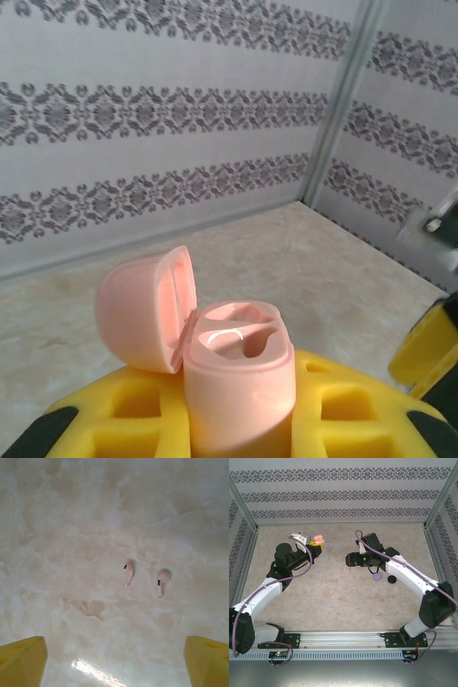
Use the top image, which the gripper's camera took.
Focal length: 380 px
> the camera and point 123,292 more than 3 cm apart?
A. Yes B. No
A
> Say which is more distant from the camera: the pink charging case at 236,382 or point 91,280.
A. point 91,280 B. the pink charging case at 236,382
A
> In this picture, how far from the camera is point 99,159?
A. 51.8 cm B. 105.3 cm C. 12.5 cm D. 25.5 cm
A
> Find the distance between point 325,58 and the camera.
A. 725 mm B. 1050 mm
A
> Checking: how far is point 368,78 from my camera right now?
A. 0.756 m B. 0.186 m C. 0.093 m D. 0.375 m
A
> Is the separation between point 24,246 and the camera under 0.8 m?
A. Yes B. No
A
